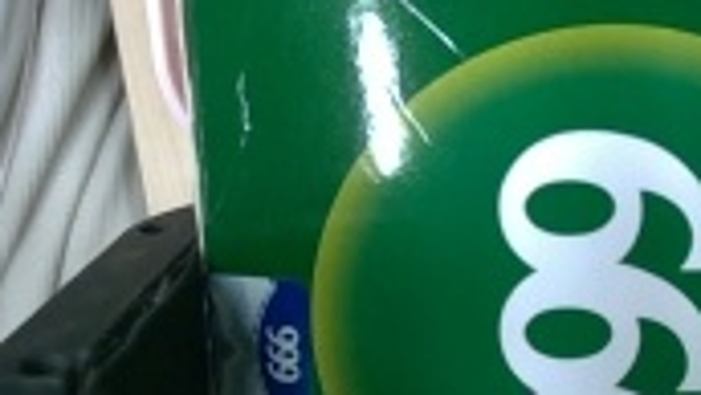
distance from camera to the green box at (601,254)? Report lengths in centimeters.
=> 7cm
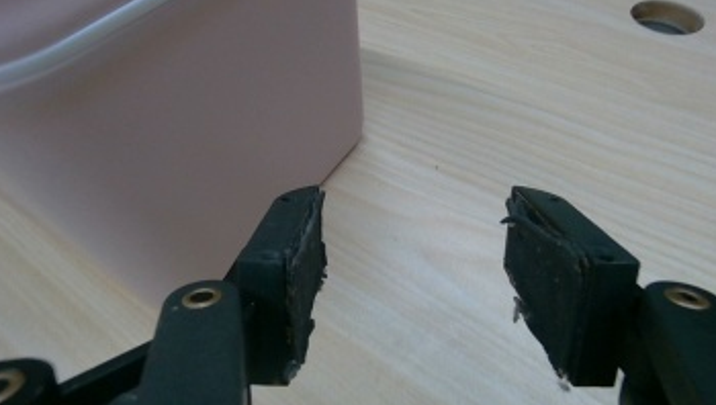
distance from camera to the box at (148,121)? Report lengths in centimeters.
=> 13cm
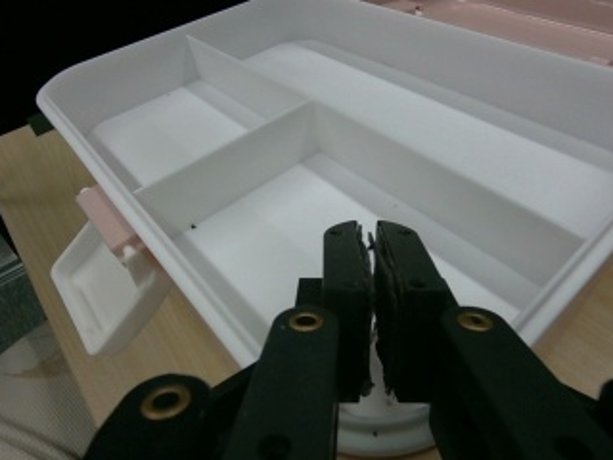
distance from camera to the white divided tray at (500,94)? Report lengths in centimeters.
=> 17cm
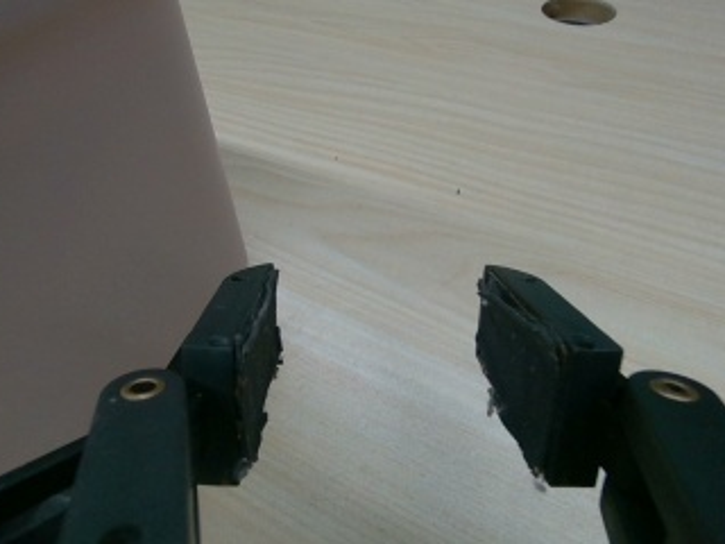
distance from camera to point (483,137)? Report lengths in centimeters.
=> 26cm
